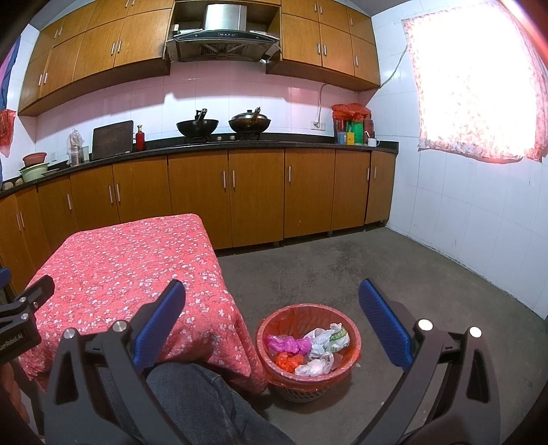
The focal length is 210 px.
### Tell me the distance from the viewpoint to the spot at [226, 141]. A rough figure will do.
About 48 inches.

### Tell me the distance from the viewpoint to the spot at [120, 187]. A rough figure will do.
About 42 inches.

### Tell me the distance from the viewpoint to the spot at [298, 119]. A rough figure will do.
About 74 inches.

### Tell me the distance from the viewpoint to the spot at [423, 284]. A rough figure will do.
About 41 inches.

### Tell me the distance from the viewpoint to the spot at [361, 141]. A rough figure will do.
About 74 inches.

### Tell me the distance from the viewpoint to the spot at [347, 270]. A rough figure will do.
About 50 inches.

